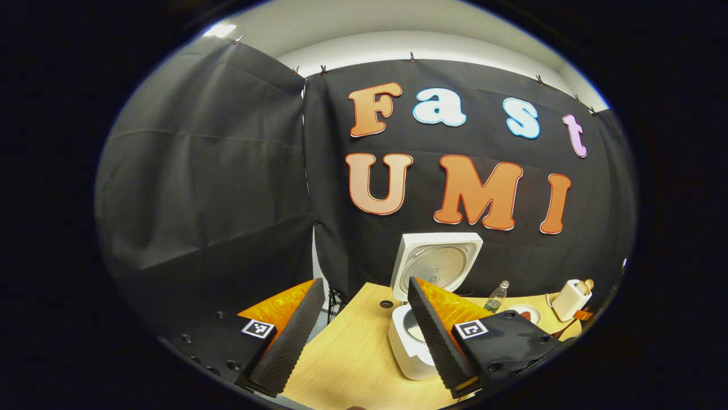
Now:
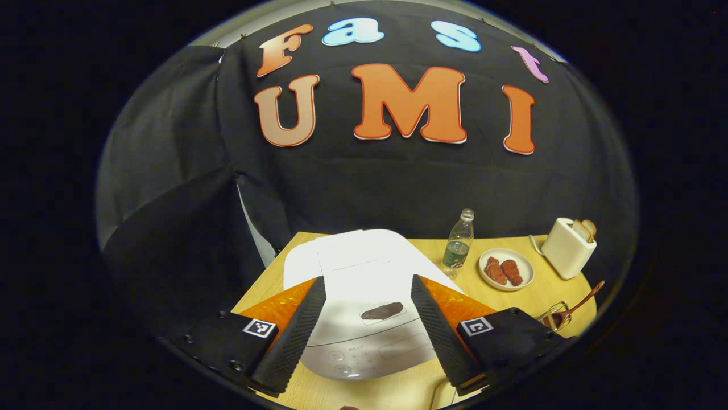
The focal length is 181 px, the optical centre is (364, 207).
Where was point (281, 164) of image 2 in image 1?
[359, 224]
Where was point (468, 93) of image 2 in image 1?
[522, 186]
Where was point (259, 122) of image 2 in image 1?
[347, 183]
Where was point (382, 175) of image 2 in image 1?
hidden
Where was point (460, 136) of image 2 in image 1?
[509, 224]
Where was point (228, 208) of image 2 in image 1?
[301, 250]
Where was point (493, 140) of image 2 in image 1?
[532, 225]
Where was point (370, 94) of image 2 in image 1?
[451, 185]
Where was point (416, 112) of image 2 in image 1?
[482, 204]
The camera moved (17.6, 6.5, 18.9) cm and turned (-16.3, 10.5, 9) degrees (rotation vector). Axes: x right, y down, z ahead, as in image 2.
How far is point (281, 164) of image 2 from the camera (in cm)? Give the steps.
In image 1: (359, 224)
Lens distortion: too large to triangulate
Depth ≈ 68.7 cm
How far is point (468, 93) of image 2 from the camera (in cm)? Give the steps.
In image 1: (522, 186)
Lens distortion: too large to triangulate
Depth ≈ 39.4 cm
